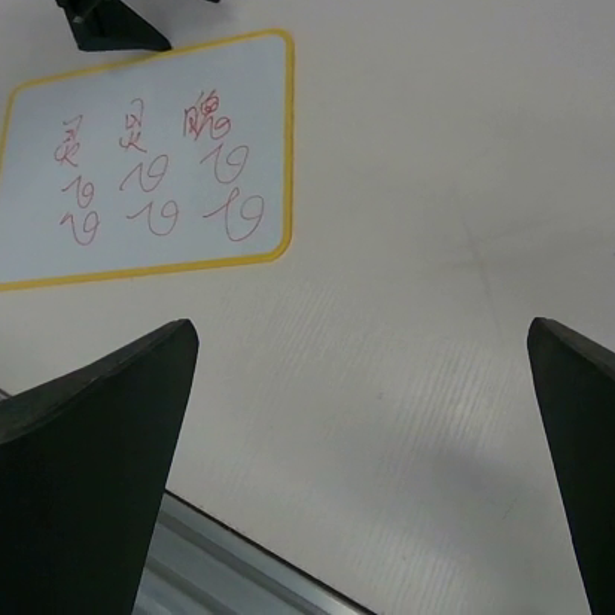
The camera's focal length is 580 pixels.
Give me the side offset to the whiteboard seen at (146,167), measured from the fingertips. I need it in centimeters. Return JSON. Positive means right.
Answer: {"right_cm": -18.8}
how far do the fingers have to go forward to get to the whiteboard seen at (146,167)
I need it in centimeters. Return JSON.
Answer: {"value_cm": 30.3}
